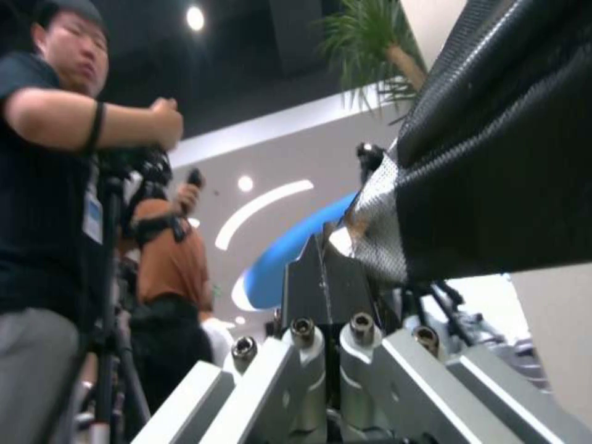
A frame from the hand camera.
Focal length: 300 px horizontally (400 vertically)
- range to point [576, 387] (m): 0.45
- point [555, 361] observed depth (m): 0.48
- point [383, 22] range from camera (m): 1.42
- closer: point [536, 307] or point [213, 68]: point [536, 307]
